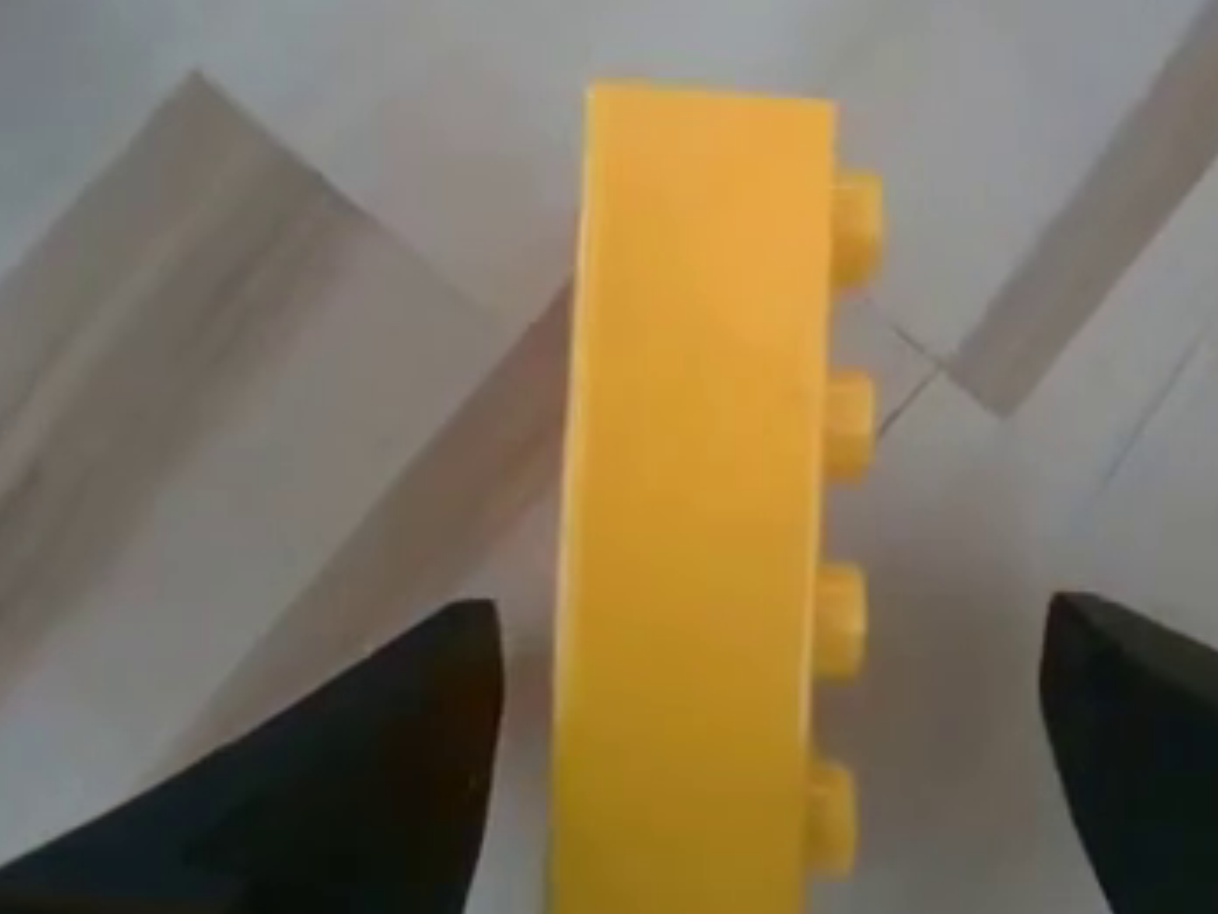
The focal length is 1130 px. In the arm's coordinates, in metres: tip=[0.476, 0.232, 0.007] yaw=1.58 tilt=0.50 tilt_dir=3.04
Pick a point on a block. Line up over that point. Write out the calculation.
Block: pixel (705, 523)
Where the gripper would land: (770, 646)
Gap right in the image ≈ -0.009 m
Gap up in the image ≈ 0.010 m
Image right, in the arm's axes = (cos(yaw), sin(yaw)) = (cos(1.58), sin(1.58)) = (-0.009, 1.000)
Image up, in the arm's axes = (-sin(yaw), cos(yaw)) = (-1.000, -0.009)
Move = gap right × image right + gap up × image up = -0.009 × (-0.009, 1.000) + 0.010 × (-1.000, -0.009) = (-0.010, -0.009) m
New position = tip + move = (0.476, 0.232) + (-0.010, -0.009) = (0.466, 0.223) m
Distance to move = √((-0.010)² + (-0.009)²) = 0.013 m
Lined up before moving (within 0.02 m)? 0.013 < 0.02, so yes
